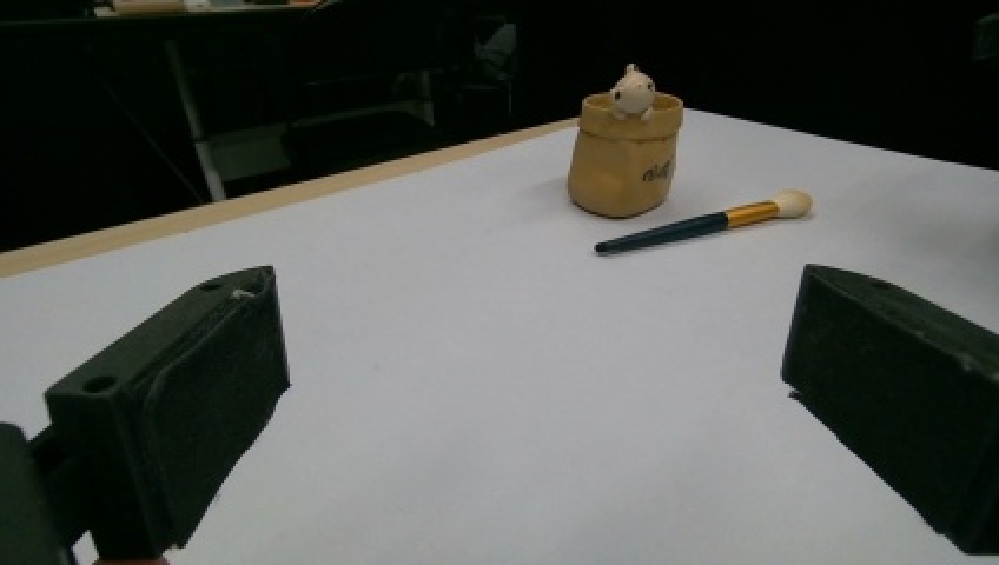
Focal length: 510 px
Operator: the holder, width
[metres]
Robot: 0.073 m
Operator: Camera-to-brush range? [metres]
Robot: 0.358 m
Operator: What is the depth value of the holder? [metres]
Robot: 0.362 m
